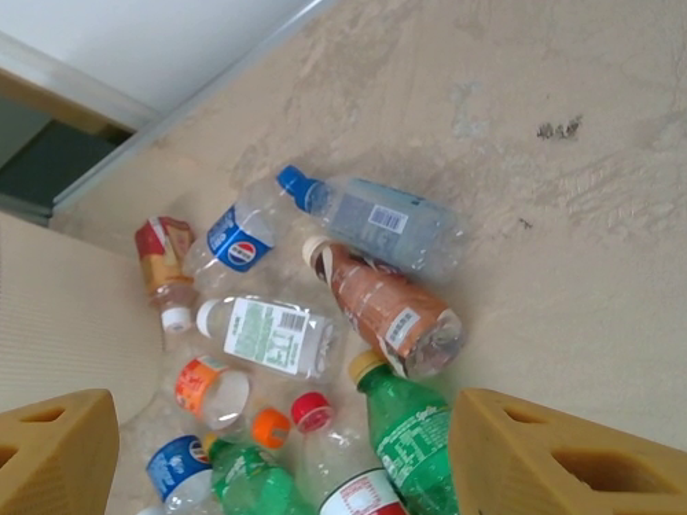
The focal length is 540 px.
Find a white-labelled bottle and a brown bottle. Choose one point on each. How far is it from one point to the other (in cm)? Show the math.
White-labelled bottle: at (297, 342), depth ≈ 45.2 cm
Brown bottle: at (407, 322), depth ≈ 36.8 cm
Gap in the image plane ≈ 7.9 cm
Depth gap = 45.2 - 36.8 = 8.4 cm
Total distance = √(gap in the image plane² + depth gap²) = √(7.9² + 8.4²) = 11.5 cm
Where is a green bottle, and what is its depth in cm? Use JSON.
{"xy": [265, 510], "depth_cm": 41.8}
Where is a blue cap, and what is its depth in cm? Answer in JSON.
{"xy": [293, 181], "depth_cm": 51.5}
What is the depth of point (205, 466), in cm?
50.1
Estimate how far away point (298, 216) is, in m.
0.543
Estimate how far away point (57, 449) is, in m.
0.071
